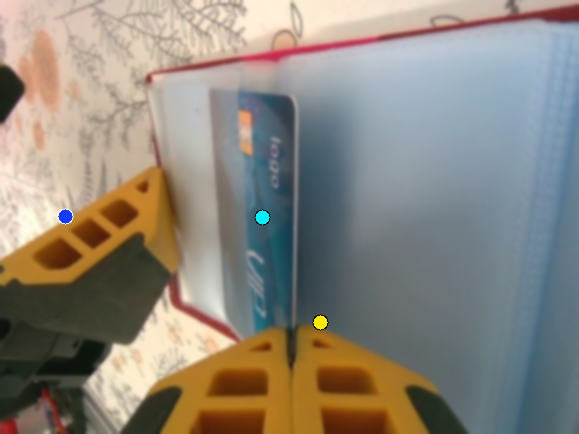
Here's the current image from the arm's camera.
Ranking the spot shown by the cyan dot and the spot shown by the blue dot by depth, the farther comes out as the spot shown by the blue dot.
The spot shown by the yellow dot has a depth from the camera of 113 mm.
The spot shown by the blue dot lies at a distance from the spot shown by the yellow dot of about 226 mm.
